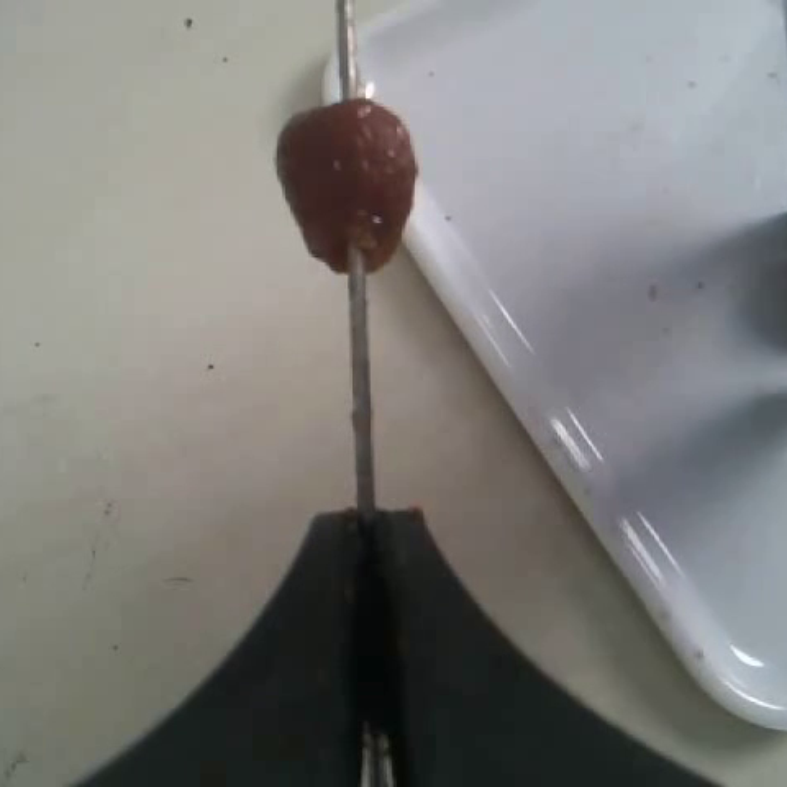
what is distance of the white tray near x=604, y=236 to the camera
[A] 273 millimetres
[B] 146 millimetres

A

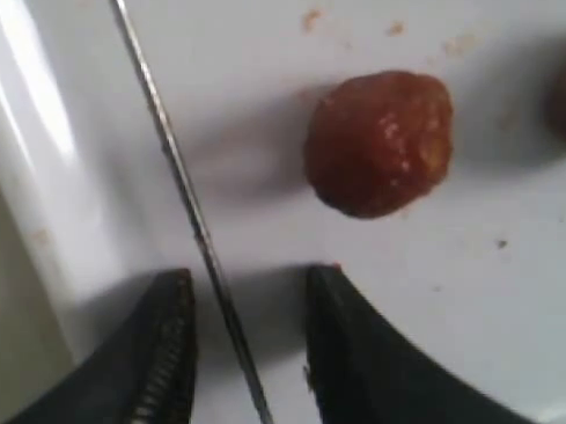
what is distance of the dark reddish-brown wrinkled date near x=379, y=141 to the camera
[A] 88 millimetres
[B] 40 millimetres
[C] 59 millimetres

A

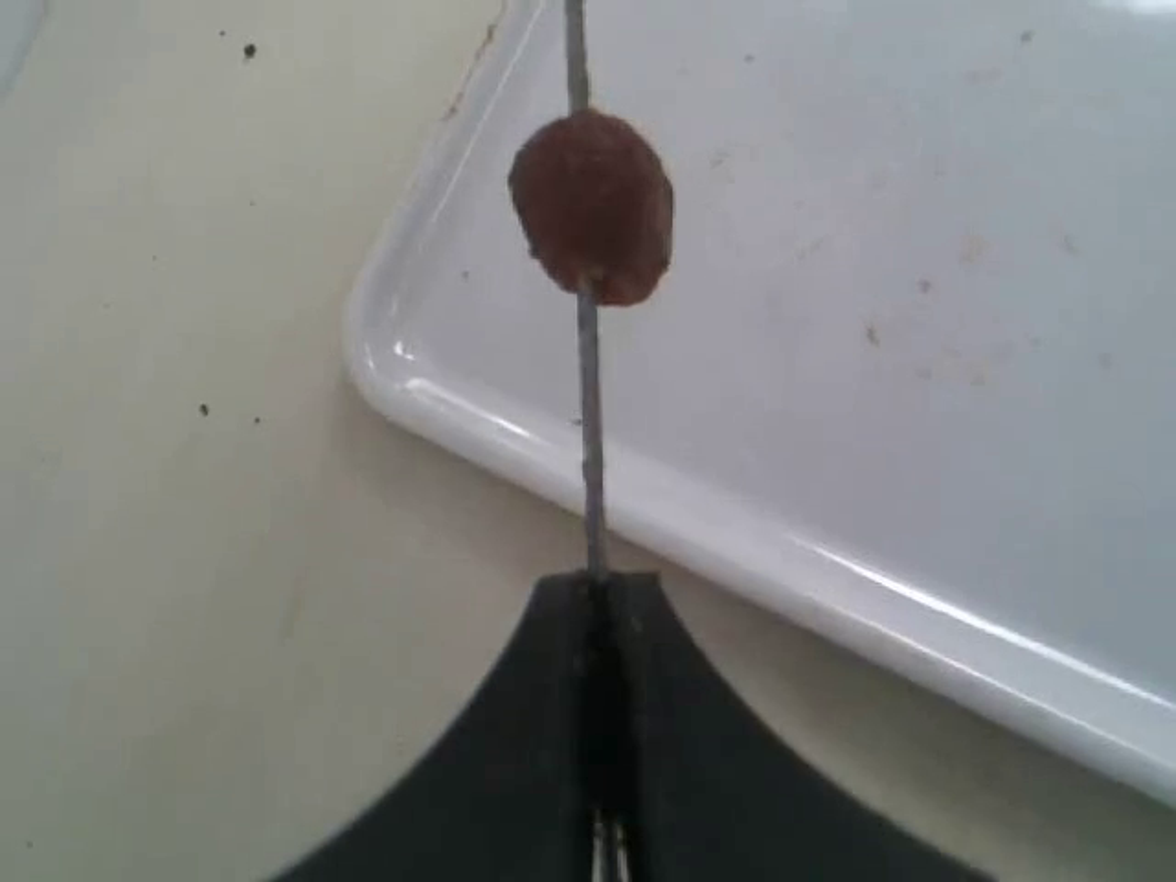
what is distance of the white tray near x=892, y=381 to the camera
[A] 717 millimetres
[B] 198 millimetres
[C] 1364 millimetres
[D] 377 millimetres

B

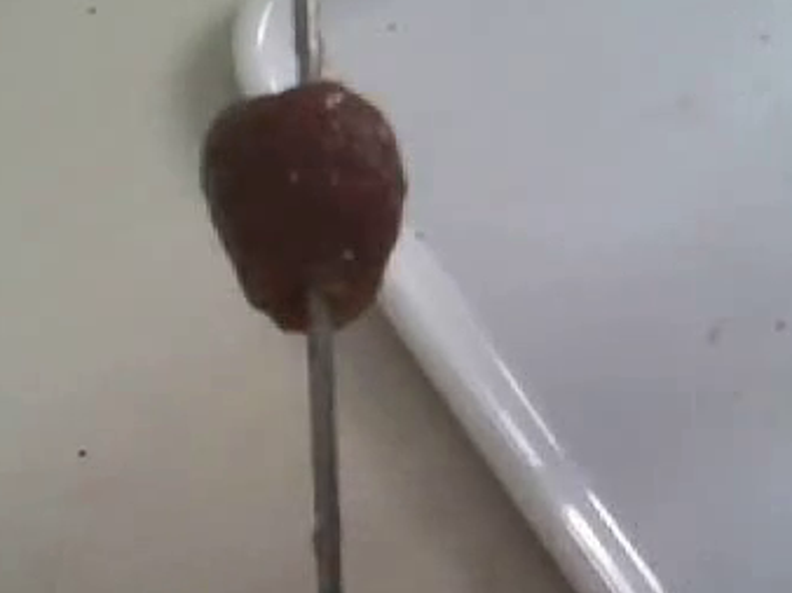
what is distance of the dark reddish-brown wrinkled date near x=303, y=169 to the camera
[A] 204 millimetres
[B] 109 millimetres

B

